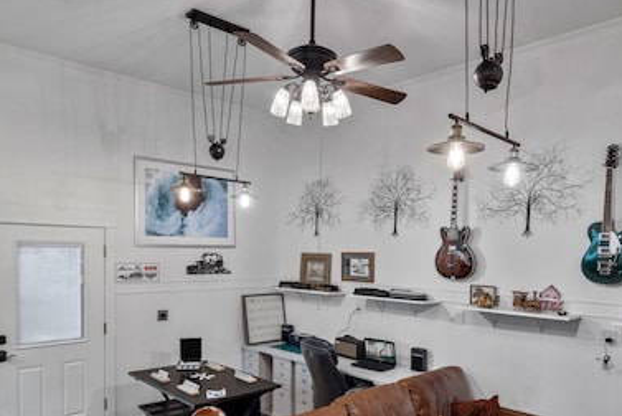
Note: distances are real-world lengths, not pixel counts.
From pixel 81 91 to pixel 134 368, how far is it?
2734 millimetres

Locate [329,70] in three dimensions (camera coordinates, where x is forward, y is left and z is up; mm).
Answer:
(2595, -102, 727)

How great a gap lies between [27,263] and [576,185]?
464cm

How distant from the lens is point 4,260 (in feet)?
13.5

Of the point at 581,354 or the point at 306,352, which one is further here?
the point at 306,352

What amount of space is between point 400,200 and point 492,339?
160 cm

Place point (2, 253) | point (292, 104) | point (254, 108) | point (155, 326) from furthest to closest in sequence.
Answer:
point (254, 108)
point (155, 326)
point (2, 253)
point (292, 104)

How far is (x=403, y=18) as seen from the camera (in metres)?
3.57

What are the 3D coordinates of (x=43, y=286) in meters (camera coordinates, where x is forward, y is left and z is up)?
(4.33, 2.40, -0.72)

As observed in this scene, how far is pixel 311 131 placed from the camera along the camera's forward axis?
5816mm

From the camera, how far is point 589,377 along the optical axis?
3.38 m

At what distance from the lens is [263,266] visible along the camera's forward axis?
19.3 ft

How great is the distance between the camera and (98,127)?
473cm

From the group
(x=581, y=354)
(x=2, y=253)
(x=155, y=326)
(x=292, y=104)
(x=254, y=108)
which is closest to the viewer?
(x=292, y=104)

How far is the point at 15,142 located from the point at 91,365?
213 centimetres

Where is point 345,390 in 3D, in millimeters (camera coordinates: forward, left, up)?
(3988, -304, -1578)

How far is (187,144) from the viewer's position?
530 centimetres

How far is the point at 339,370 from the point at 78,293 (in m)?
2.55

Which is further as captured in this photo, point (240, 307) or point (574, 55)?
point (240, 307)

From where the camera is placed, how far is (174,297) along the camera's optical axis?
5.09 m

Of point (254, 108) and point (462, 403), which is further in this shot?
point (254, 108)

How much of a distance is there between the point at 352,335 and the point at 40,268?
10.1 feet

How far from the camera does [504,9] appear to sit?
134 inches
